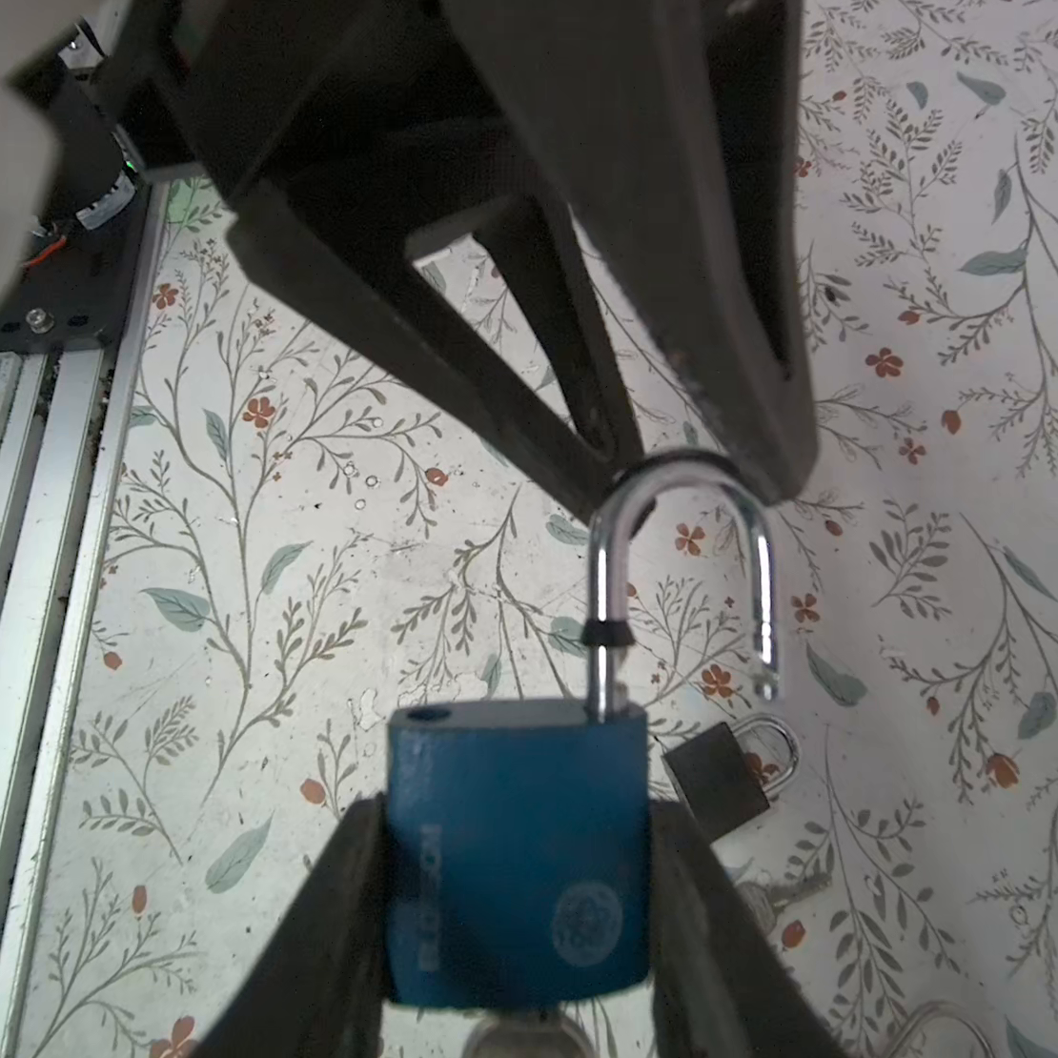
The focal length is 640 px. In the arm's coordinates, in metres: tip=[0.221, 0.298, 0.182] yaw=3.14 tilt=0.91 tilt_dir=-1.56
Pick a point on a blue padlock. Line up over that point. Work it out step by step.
Blue padlock: at (518, 869)
Going straight down, the gripper lands at: (521, 813)
Error right in the image ~ 0.001 m
Error up in the image ~ -0.003 m
Image right, in the arm's axes = (cos(yaw), sin(yaw)) = (cos(3.14), sin(3.14)) = (-1.000, 0.002)
Image up, in the arm's axes = (-sin(yaw), cos(yaw)) = (-0.002, -1.000)
Move = error right * image right + error up * image up = 0.001 * (-1.000, 0.002) + (-0.003) * (-0.002, -1.000) = (-0.001, 0.003) m
Goal = tip + move = (0.221, 0.298) + (-0.001, 0.003) = (0.220, 0.301) m
Length of the move = sqrt((-0.001)**2 + 0.003**2) = 0.003 m
Lined up before moving (within 0.02 m)? 0.003 < 0.02, so yes
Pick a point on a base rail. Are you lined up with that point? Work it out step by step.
Base rail: at (8, 531)
Going straight down, the gripper lands at: (521, 813)
Error right in the image ~ -0.240 m
Error up in the image ~ 0.112 m
Image right, in the arm's axes = (cos(yaw), sin(yaw)) = (cos(3.14), sin(3.14)) = (-1.000, 0.002)
Image up, in the arm's axes = (-sin(yaw), cos(yaw)) = (-0.002, -1.000)
Move = error right * image right + error up * image up = -0.240 * (-1.000, 0.002) + 0.112 * (-0.002, -1.000) = (0.240, -0.112) m
Goal = tip + move = (0.221, 0.298) + (0.240, -0.112) = (0.461, 0.186) m
Length of the move = sqrt(0.240**2 + (-0.112)**2) = 0.265 m
Lined up (within 0.02 m)? 0.265 >= 0.02, so no
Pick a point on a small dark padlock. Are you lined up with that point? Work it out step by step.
Small dark padlock: at (720, 779)
Going straight down, the gripper lands at: (521, 813)
Error right in the image ~ 0.074 m
Error up in the image ~ 0.010 m
Image right, in the arm's axes = (cos(yaw), sin(yaw)) = (cos(3.14), sin(3.14)) = (-1.000, 0.002)
Image up, in the arm's axes = (-sin(yaw), cos(yaw)) = (-0.002, -1.000)
Move = error right * image right + error up * image up = 0.074 * (-1.000, 0.002) + 0.010 * (-0.002, -1.000) = (-0.074, -0.010) m
Goal = tip + move = (0.221, 0.298) + (-0.074, -0.010) = (0.147, 0.288) m
Length of the move = sqrt((-0.074)**2 + (-0.010)**2) = 0.075 m
Lined up (within 0.02 m)? 0.075 >= 0.02, so no
